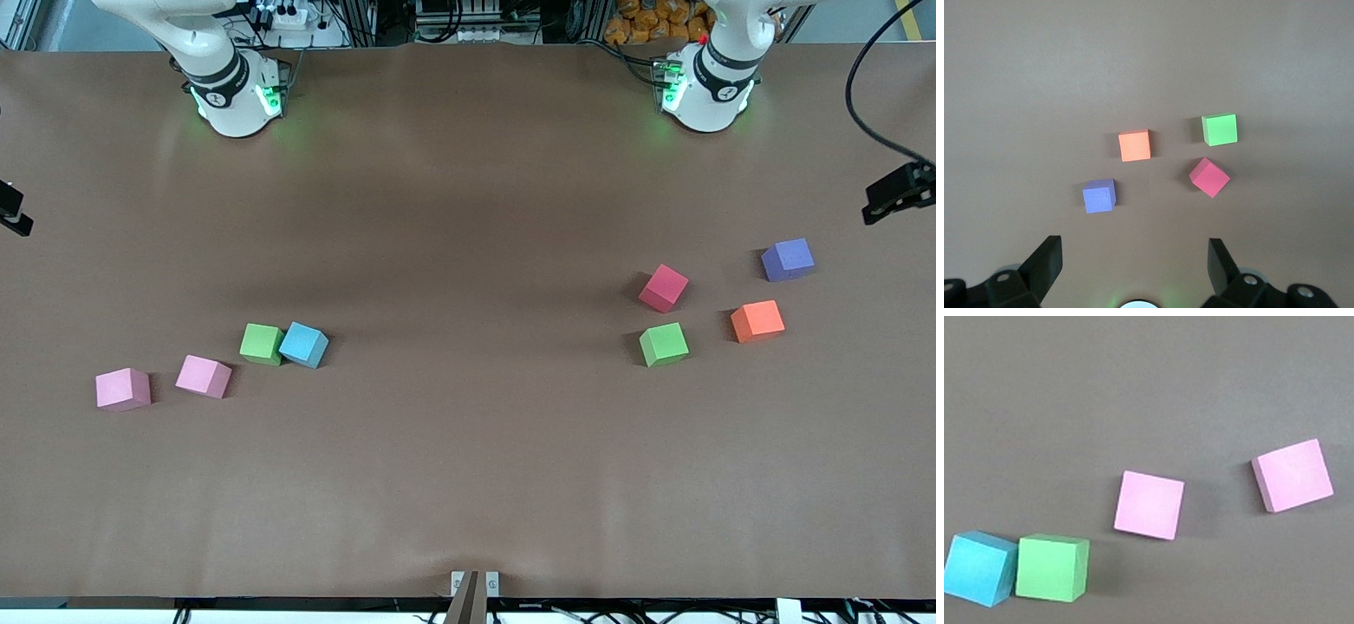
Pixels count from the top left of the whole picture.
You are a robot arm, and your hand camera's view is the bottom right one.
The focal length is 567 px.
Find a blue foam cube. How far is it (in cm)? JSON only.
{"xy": [978, 567], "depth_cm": 57.7}
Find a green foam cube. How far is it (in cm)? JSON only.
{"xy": [1051, 567], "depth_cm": 57.2}
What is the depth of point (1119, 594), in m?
0.639
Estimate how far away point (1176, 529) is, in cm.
63.1
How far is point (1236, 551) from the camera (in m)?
0.632
